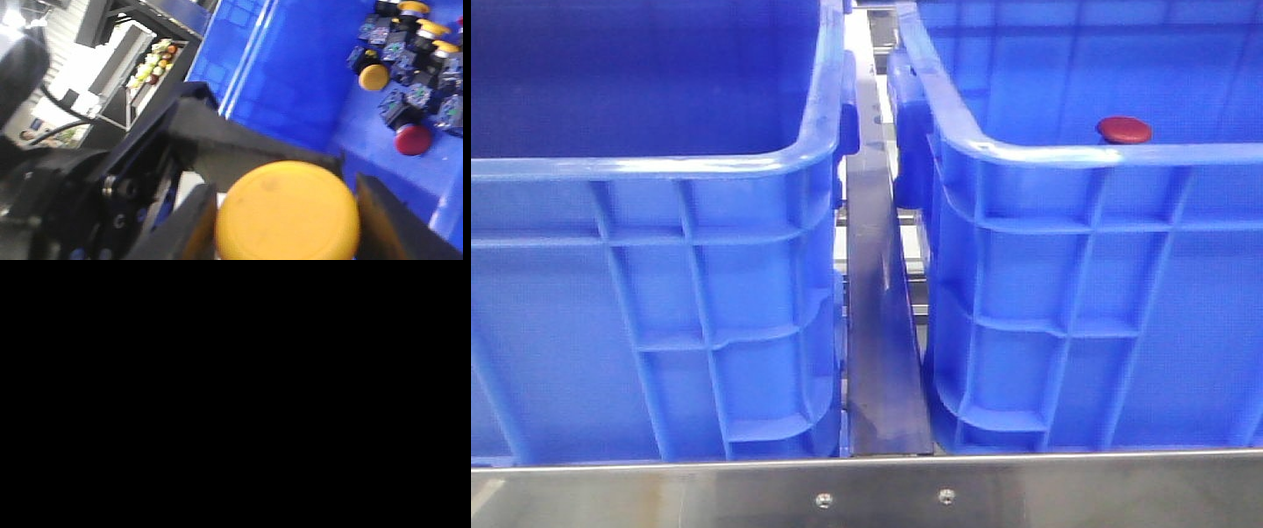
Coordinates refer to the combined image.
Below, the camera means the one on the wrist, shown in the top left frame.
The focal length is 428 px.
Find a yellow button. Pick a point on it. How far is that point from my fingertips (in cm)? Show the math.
Where the fingertips would meet: at (286, 211), depth: about 11.7 cm
Yellow button: at (287, 228), depth: about 9.2 cm
Ahead = object depth - fingertip depth = 9.2 - 11.7 = -2.5 cm
Right of the fingertips: about 0.0 cm
Down from the fingertips: about -0.3 cm
Total distance = sqrt(ahead^2 + right^2 + down^2) = sqrt((-2.5)^2 + 0.0^2 + (-0.3)^2) = 2.5 cm
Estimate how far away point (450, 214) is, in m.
0.20
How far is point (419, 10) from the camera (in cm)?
52.1
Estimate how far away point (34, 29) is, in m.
0.19
